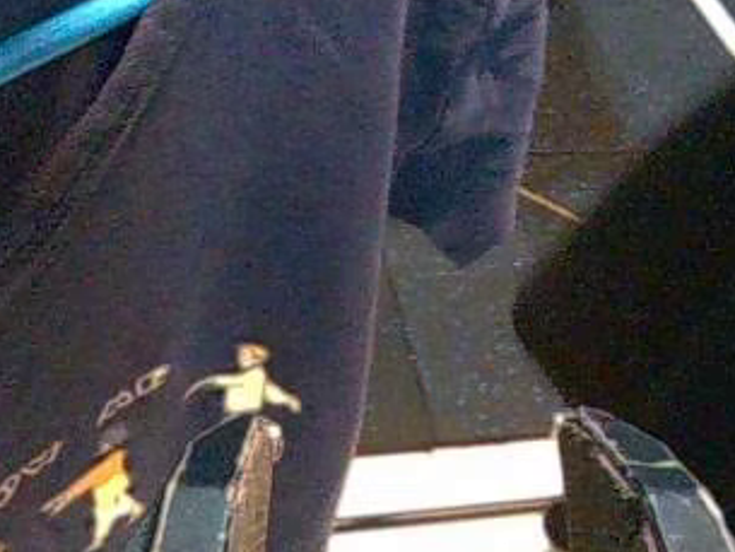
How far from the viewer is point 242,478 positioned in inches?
3.50

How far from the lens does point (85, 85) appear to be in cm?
18.3

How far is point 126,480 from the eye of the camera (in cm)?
32.5

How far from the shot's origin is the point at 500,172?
0.377 meters

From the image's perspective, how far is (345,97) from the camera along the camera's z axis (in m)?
0.231

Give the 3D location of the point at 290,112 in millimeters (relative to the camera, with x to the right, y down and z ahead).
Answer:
(-17, -37, 222)

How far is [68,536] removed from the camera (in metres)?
0.319

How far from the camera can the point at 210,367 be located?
30.9 cm

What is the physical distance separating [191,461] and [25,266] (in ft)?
0.354

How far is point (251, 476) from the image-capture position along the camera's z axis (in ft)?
0.302

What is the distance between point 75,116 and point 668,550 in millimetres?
141

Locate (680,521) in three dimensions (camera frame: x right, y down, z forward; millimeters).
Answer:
(27, 21, 84)

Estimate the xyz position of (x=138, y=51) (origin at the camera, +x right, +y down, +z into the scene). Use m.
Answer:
(-0.042, -0.040, 0.179)

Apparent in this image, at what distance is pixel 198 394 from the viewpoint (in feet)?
1.048
